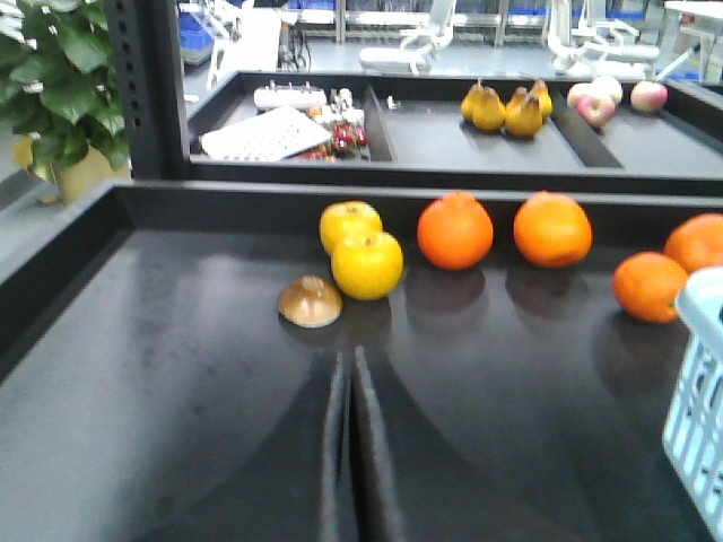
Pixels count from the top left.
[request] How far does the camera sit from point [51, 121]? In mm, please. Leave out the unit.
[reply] 1958
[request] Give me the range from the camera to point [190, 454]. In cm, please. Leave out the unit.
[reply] 43.3
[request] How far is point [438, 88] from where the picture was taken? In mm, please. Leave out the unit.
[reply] 1420
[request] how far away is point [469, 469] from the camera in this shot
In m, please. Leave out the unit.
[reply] 0.078
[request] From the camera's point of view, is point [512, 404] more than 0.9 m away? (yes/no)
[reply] no
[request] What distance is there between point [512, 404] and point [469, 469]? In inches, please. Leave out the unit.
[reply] 17.6
